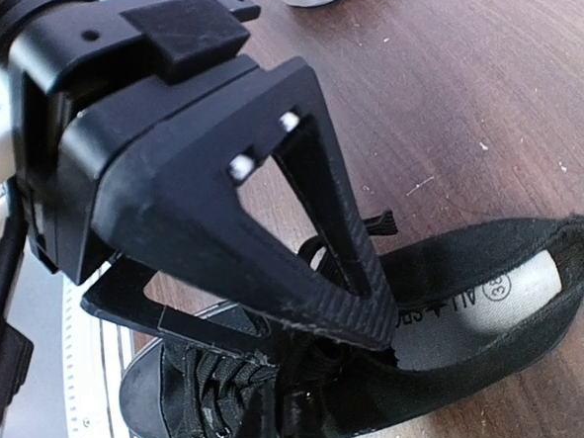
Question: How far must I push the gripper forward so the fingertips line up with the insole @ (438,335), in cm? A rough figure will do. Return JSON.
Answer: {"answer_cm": 3}

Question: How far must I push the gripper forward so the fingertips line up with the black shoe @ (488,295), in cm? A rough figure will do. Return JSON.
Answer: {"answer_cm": 3}

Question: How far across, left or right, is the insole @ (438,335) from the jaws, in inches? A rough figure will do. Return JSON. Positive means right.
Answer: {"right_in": 3}

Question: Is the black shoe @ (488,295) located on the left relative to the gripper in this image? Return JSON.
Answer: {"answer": false}

